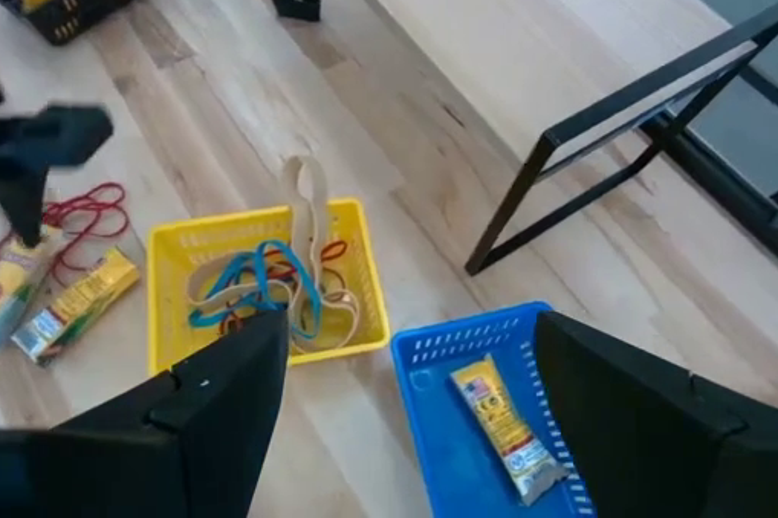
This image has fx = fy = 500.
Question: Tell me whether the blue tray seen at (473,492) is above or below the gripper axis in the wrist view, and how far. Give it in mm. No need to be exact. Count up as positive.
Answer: -218

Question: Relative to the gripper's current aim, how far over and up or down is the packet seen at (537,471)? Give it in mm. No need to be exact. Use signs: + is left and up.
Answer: [-101, -195]

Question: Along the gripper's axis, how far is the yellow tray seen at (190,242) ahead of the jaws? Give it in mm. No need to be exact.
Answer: 246

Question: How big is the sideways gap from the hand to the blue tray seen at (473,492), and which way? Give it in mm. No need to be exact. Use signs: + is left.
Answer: -61

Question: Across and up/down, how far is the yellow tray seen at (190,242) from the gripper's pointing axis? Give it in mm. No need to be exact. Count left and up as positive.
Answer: [+140, -71]

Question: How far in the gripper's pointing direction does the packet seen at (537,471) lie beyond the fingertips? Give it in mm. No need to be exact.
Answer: 153

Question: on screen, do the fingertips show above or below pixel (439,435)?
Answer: above

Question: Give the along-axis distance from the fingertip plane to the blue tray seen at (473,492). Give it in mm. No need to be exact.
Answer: 157

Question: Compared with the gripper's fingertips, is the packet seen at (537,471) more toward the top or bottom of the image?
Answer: bottom

